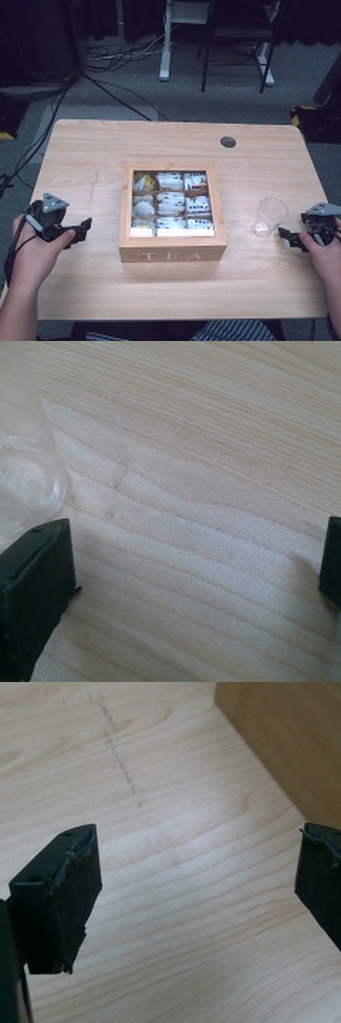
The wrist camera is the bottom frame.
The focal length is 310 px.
the box wall at 340,761 observed depth:
15.4 cm
range to pixel 180,756:
21.9 cm
farther of pixel 321,992 and pixel 289,793:
Pixel 289,793
pixel 114,974 observed depth:
15.1 cm
